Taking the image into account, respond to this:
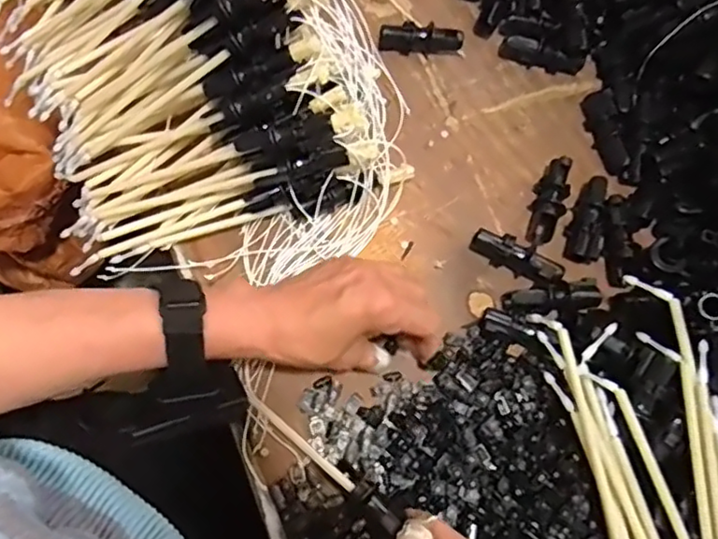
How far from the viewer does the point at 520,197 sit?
0.486m

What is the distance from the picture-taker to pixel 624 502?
0.401 m

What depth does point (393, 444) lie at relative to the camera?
16.38 inches

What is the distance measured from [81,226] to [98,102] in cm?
9.3

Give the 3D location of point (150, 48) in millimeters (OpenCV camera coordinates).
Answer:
(-152, -161, 433)

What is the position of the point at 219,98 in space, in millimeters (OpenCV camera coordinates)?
(-98, -120, 424)

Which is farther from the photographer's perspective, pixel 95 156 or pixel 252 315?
pixel 95 156

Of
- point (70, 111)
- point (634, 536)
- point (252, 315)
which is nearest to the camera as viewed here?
point (252, 315)

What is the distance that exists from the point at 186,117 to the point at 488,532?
13.55 inches

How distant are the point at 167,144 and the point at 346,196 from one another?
13.5cm

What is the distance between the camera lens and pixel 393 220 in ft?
1.535

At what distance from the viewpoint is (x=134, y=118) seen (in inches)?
17.23

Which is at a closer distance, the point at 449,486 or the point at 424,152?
the point at 449,486

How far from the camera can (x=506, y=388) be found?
432 mm

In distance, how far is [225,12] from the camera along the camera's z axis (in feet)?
1.251

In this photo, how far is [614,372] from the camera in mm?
414

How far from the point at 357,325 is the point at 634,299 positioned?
8.54 inches

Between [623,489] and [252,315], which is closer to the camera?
[252,315]

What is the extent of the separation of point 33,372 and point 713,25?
1.663 feet

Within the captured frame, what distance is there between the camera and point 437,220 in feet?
1.557

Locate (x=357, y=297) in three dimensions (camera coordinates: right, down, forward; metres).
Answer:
(-0.001, 0.016, 0.369)

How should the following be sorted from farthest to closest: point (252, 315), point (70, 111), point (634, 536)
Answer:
point (70, 111)
point (634, 536)
point (252, 315)

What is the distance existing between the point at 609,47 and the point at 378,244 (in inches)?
10.12
